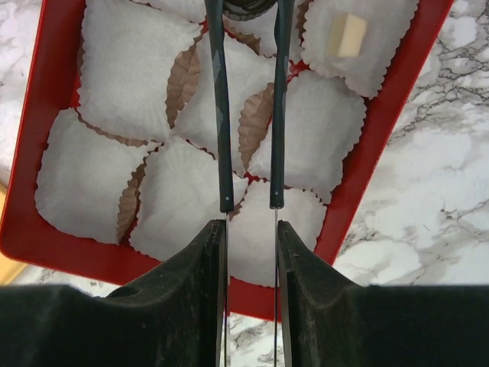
Work out how far left or right the red box at (53, 84) is from the claw.
1: 11.7cm right
2: 11.7cm left
2

remaining TCP advance to the red box at (53, 84)?
1: 5.7cm
2: 3.8cm
3: 8.6cm
3

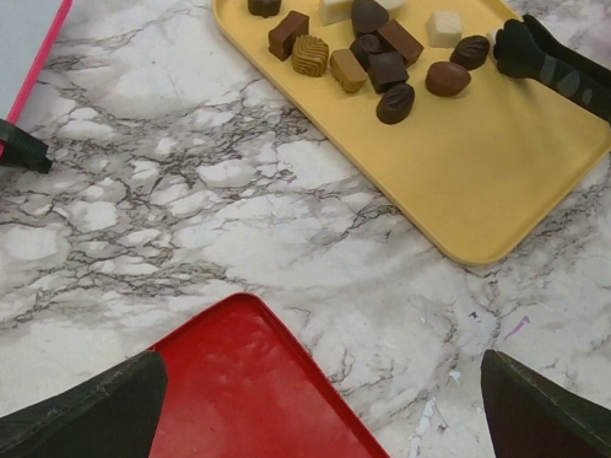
Work out how far left or right the chocolate at (377, 63) is from the claw.
1: 3.3cm right
2: 3.3cm left
1

remaining TCP advance to the chocolate at (377, 63)?
1: 218.1cm
2: 60.9cm
3: 115.3cm
4: 32.2cm
4

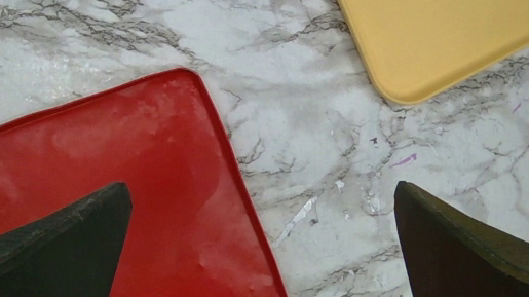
Work out how far left or right the red lid at (100, 172) is from the claw.
1: 12.3cm left
2: 12.3cm right
1

remaining TCP advance to the red lid at (100, 172)?
1: 19.3cm
2: 10.4cm
2

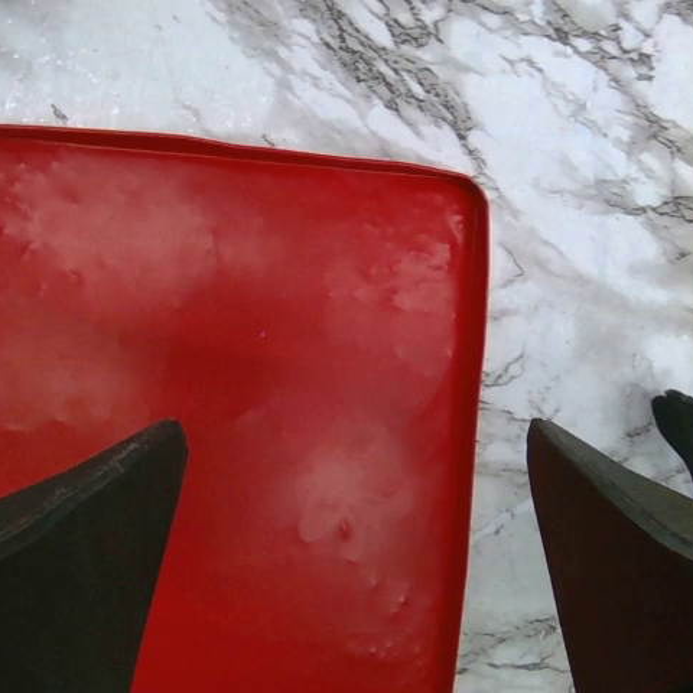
Work out how far left or right the red lid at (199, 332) is from the claw.
1: 6.0cm left
2: 6.0cm right
1

remaining TCP advance to the red lid?
1: 2.1cm
2: 7.4cm
3: 3.9cm
2

